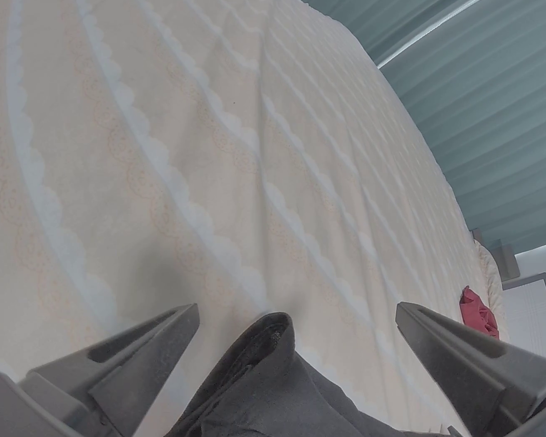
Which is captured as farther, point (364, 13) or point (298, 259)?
point (364, 13)

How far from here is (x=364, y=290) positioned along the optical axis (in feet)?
0.74

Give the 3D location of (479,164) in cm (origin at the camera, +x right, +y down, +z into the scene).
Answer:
(136.3, -34.4, 102.3)

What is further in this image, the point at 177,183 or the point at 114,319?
the point at 177,183

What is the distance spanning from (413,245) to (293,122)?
0.31 metres

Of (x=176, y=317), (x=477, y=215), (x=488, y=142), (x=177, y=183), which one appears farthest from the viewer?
(x=477, y=215)

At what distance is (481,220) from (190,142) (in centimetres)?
196.0

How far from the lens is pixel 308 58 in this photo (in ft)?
1.17

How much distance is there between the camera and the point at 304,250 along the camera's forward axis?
7.61 inches

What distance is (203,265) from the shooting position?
0.452 feet

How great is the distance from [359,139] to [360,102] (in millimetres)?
168

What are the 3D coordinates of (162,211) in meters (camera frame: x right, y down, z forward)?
(-0.072, -0.004, 0.133)

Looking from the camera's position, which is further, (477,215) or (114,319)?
(477,215)

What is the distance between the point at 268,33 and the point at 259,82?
0.17 m

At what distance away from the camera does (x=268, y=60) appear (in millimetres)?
266

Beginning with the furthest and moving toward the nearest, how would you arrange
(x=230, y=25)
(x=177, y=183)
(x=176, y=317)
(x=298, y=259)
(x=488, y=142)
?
(x=488, y=142) > (x=230, y=25) > (x=298, y=259) > (x=177, y=183) > (x=176, y=317)

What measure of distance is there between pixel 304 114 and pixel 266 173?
0.433ft

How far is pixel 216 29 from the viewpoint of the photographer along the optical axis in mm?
222

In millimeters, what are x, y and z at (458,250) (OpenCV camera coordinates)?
(682, 130, 629)

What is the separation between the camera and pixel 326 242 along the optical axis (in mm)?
214

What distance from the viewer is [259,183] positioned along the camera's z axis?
0.605 feet

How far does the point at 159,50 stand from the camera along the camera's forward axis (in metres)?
0.16

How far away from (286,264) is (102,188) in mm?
143
